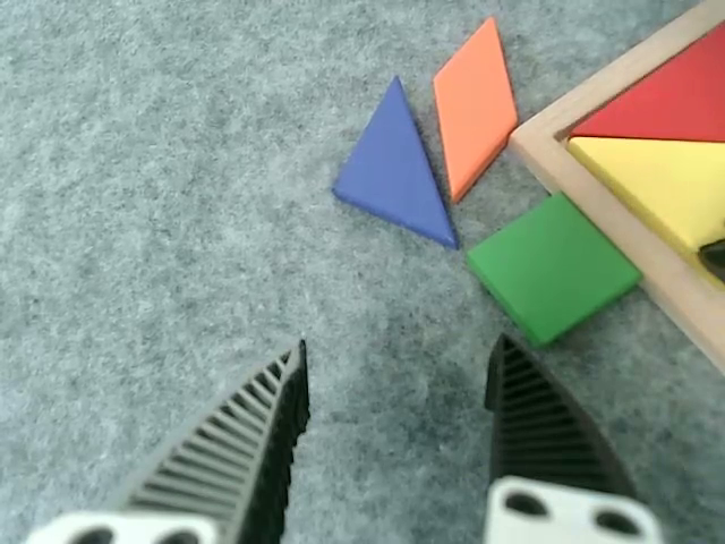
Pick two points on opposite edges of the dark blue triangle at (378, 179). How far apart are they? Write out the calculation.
Real size ≈ 3.3 cm
Edge pixels: (336, 195), (429, 161)
Apparent size = √((429 − 336)² + (195 − 161)²) = 99 px
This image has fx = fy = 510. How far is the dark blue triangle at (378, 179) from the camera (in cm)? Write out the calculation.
Distance = focal length × real size / apparent size = 510 × 3.3 / 99 = 17.0 cm
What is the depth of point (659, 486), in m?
0.136
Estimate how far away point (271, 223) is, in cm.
18.5
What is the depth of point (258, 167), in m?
0.194
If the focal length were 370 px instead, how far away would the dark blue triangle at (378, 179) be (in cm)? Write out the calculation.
Distance = focal length × real size / apparent size = 370 × 3.3 / 99 = 12.3 cm
